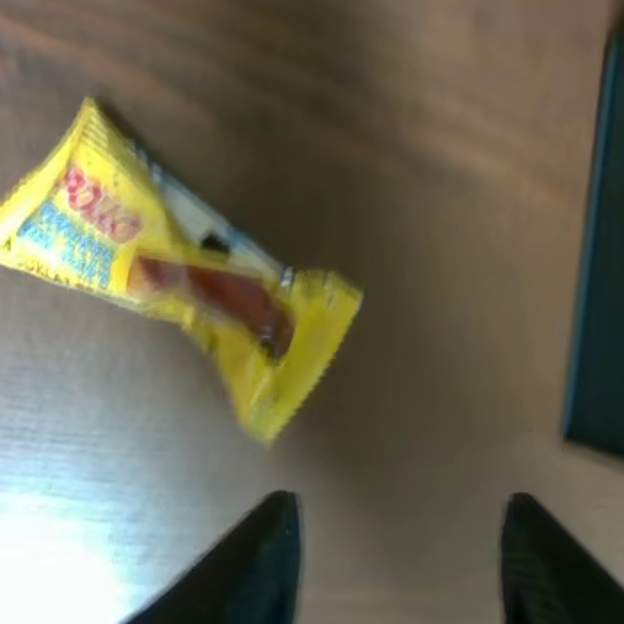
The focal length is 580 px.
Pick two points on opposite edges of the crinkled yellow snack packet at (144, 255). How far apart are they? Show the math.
Real size ~ 10.6 cm
Opposite edges: (30, 174), (317, 378)
Apparent size = sqrt((317 - 30)**2 + (378 - 174)**2) = 352 px
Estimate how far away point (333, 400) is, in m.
0.21
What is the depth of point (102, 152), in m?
0.16
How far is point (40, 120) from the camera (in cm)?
17.6
